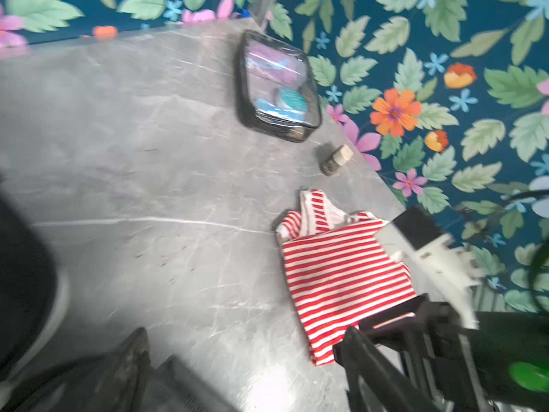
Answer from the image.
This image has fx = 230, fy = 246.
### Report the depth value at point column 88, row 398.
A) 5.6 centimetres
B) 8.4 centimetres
A

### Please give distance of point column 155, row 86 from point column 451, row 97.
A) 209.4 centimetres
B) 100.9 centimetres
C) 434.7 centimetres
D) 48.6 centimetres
D

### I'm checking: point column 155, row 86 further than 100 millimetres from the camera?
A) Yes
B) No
A

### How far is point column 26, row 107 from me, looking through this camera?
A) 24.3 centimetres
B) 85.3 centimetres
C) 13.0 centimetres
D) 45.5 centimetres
A

